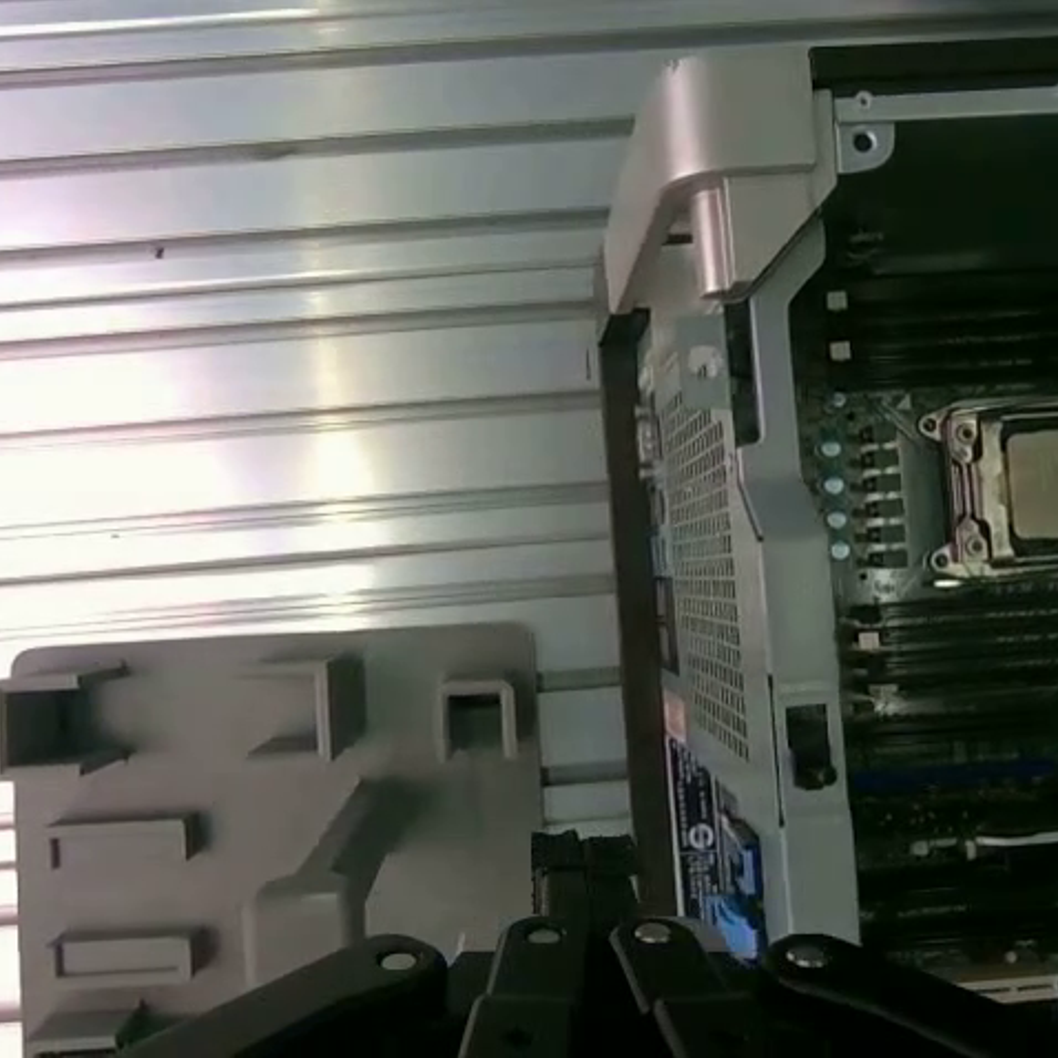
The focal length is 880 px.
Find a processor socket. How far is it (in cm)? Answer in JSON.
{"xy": [1050, 488], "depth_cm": 35.5}
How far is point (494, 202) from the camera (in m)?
0.379
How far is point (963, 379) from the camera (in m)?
0.361
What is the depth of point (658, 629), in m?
0.355
